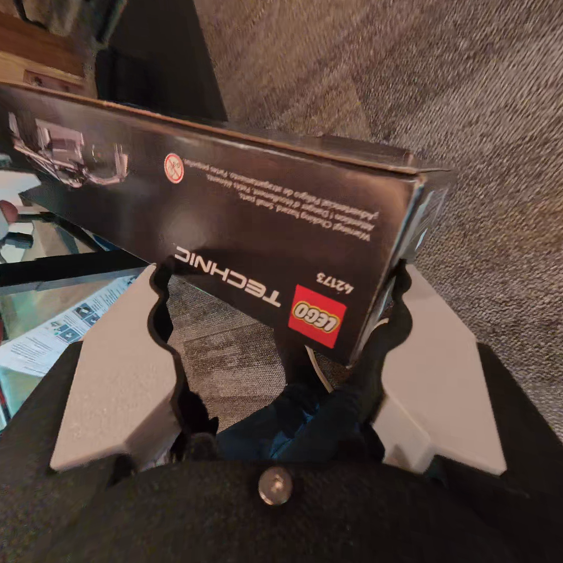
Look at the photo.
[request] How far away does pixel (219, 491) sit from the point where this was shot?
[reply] 4.8 cm
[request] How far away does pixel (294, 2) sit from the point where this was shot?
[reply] 67.9 cm
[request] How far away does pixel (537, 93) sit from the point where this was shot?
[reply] 46.8 cm
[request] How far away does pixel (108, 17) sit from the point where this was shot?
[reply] 112.8 cm
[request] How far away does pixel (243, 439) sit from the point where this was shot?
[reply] 58.2 cm
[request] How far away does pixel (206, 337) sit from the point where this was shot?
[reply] 113.2 cm
